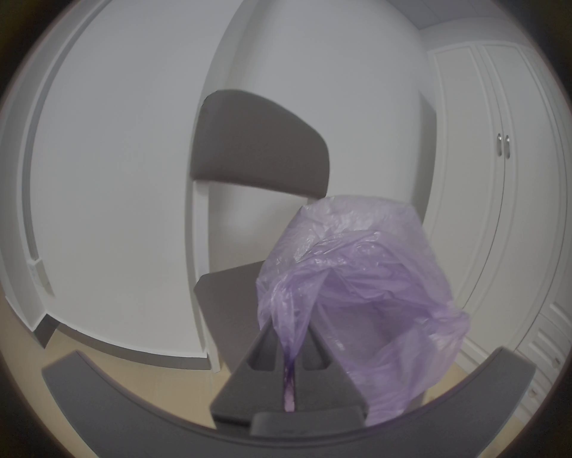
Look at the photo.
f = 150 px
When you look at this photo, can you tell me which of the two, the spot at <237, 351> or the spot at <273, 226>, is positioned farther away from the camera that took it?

the spot at <273, 226>

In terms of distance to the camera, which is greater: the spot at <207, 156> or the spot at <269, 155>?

the spot at <269, 155>

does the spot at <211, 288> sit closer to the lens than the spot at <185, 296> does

yes

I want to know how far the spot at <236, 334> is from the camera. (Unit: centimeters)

approx. 16.9 cm

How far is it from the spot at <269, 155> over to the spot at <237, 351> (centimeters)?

approx. 34.3 cm

